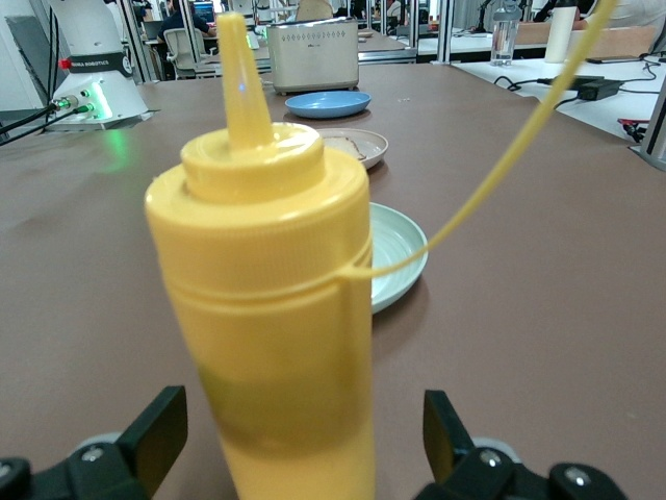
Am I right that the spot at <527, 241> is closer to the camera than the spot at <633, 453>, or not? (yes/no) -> no
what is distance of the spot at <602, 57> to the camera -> ~1357 mm
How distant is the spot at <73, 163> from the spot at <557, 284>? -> ~773 mm
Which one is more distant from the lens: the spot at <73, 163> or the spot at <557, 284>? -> the spot at <73, 163>
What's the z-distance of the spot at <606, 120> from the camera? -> ~735 mm
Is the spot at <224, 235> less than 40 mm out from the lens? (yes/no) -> no
